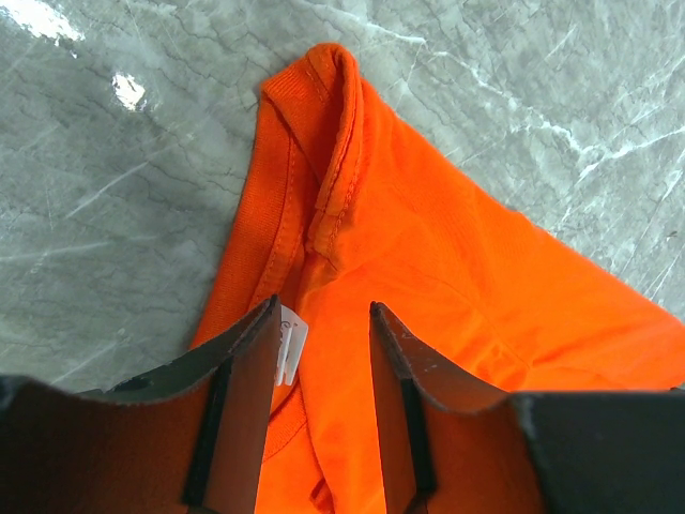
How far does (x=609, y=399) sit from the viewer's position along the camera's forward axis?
0.033 meters

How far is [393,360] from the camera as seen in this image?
3.61 inches

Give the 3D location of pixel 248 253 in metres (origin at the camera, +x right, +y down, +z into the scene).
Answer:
(-0.037, -0.003, 0.169)

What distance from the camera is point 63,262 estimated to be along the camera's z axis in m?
0.141

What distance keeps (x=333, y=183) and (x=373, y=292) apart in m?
0.071

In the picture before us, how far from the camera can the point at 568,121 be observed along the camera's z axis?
259 millimetres

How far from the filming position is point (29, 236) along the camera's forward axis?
0.133m

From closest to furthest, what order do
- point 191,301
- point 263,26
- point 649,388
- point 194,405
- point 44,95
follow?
point 194,405, point 44,95, point 263,26, point 191,301, point 649,388

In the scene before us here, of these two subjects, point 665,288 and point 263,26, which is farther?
point 665,288

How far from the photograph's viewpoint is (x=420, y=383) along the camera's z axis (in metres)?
0.077

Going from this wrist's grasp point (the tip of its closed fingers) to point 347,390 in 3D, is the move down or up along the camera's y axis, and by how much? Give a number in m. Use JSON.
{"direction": "down", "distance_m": 0.051}

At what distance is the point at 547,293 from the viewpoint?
0.974 ft

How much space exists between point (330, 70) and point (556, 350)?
27.9 cm

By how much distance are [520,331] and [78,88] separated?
28.0 centimetres

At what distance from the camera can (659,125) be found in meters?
0.320

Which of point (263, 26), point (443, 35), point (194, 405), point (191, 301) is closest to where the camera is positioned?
point (194, 405)

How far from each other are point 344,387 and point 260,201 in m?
0.108

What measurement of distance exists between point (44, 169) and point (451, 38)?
174 millimetres

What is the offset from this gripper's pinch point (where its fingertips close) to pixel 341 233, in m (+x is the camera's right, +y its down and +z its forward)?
(0.006, -0.028, 0.014)

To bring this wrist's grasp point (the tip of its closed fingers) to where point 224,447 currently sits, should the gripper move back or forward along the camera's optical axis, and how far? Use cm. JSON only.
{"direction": "back", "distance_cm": 6.9}

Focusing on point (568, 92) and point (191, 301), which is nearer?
point (191, 301)

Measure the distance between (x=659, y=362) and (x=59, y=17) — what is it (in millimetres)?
586

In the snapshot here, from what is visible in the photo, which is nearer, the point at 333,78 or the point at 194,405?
the point at 194,405

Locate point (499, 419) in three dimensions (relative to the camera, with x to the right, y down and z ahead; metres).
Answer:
(0.014, 0.014, 0.036)

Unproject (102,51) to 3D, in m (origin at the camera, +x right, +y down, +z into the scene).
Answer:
(-0.073, -0.064, 0.127)

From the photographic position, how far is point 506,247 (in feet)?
0.828

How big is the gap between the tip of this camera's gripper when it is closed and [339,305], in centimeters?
4.8
